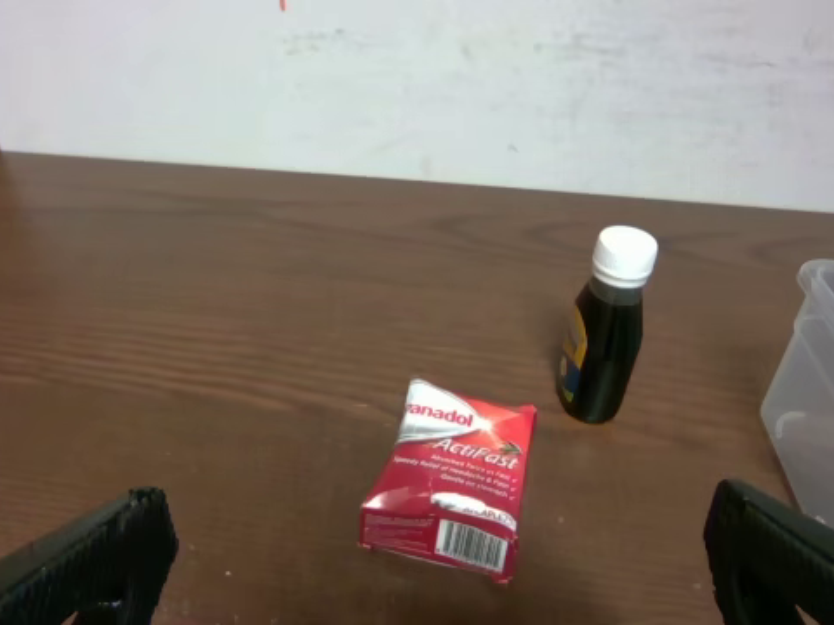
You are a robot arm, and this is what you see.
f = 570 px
Prompt: If a pointer landed on the red Panadol packet at (440, 511) when it was meant for the bottle at (602, 341), which direction would correct it, right or left?
A. right
B. left
Response: A.

Prompt: For someone standing behind the camera and looking the same way, is the bottle at (602, 341) to their right or left?
A. left
B. right
Response: B.

